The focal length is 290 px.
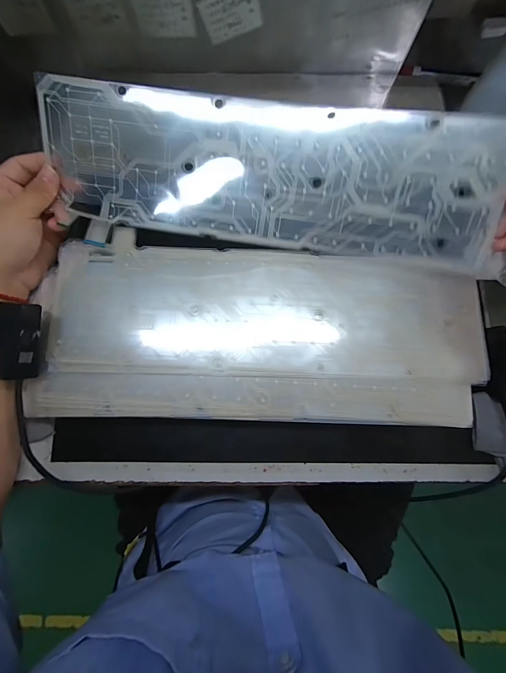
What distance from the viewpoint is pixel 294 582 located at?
26.7 centimetres

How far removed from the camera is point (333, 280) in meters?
0.30

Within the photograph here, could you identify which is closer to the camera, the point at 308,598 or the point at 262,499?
the point at 308,598

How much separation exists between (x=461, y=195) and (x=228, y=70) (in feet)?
1.02

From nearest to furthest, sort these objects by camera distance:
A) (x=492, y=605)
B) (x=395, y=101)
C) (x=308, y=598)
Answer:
1. (x=308, y=598)
2. (x=395, y=101)
3. (x=492, y=605)

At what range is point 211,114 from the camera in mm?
264

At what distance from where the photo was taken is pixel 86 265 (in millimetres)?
303

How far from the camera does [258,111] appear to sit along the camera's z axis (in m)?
0.26

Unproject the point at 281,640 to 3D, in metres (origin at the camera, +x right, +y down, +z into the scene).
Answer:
(0.022, 0.244, 0.234)

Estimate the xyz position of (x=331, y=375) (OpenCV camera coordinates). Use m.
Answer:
(0.076, 0.038, 0.282)

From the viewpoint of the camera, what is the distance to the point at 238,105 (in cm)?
26.0

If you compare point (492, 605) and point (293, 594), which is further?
point (492, 605)

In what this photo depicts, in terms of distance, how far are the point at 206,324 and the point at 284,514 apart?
12.70 inches

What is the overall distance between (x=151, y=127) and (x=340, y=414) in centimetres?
32.8

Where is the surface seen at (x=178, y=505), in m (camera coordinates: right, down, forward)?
(-0.117, 0.264, 0.452)

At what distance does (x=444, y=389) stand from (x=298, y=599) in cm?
23.1

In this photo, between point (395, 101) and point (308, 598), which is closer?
point (308, 598)

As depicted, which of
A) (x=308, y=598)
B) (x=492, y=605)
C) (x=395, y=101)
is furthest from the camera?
(x=492, y=605)

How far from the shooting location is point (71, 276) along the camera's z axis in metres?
0.30

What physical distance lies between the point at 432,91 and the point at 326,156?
210 mm

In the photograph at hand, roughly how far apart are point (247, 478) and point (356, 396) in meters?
0.14

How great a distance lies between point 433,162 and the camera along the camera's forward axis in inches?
9.94

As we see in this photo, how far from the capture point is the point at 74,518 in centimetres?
52.8
